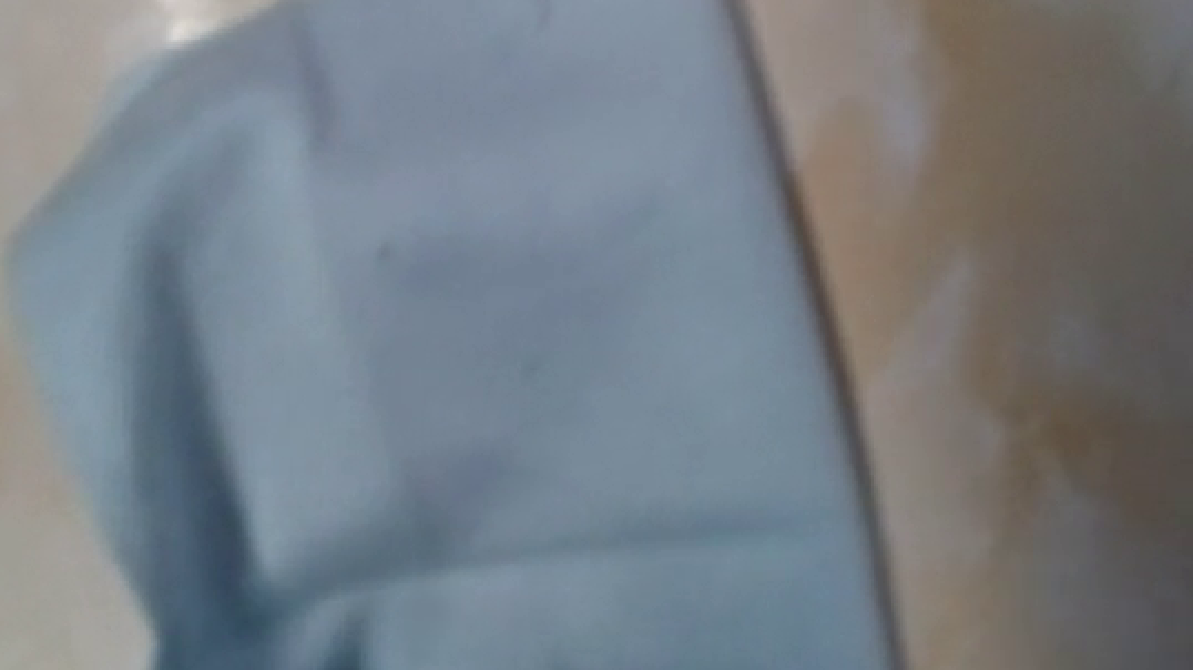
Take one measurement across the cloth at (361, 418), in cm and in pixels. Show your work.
Real span ≈ 7.2 cm
Endpoints: (90, 496), (811, 290)
Apparent span = √((811 - 90)² + (496 - 290)²) = 750 px
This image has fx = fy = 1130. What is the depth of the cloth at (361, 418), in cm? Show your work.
Depth = focal length · real span / apparent span = 1130 · 7.2 / 750 = 10.8 cm
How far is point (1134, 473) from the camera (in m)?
0.093
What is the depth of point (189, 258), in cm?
10.9
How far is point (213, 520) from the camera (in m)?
0.105
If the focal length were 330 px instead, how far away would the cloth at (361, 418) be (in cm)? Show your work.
Depth = focal length · real span / apparent span = 330 · 7.2 / 750 = 3.2 cm
